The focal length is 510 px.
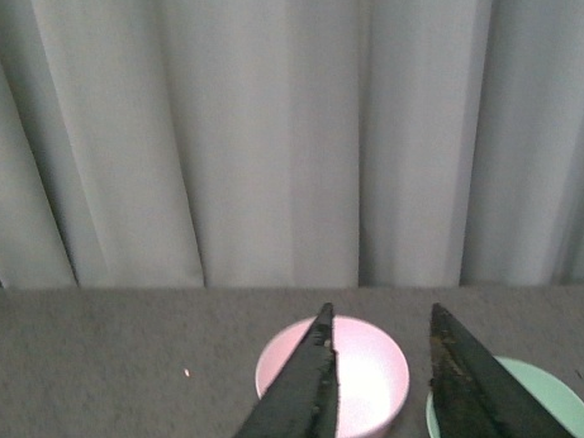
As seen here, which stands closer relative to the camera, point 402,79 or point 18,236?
point 402,79

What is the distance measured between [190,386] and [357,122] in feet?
0.923

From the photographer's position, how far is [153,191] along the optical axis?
49.2 cm

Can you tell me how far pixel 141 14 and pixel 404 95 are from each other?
0.768 ft

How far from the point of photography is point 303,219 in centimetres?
50.4

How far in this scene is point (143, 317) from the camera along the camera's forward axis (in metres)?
0.535

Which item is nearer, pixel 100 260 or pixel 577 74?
pixel 577 74

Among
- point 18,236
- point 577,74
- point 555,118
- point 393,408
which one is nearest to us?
point 393,408

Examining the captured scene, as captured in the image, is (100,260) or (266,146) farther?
(100,260)

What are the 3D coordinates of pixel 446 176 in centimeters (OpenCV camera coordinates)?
(14.9, -4.1, 47.5)

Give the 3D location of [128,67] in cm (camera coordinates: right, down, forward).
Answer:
(-13.4, -12.5, 42.2)

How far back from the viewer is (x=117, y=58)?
0.416 metres

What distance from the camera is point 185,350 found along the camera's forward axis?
49.3 centimetres

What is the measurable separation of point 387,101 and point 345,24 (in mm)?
89

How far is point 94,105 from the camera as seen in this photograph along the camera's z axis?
43.6 cm

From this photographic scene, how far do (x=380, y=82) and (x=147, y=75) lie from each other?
0.678 feet

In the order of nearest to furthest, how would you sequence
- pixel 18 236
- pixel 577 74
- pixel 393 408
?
pixel 393 408
pixel 577 74
pixel 18 236

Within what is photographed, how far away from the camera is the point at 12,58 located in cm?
46.0

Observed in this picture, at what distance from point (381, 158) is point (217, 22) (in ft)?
0.663

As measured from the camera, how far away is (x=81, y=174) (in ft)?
1.570

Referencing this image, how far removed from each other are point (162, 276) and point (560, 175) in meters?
0.428

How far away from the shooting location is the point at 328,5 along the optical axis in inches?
15.68

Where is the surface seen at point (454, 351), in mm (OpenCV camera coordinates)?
(27, 22, 83)
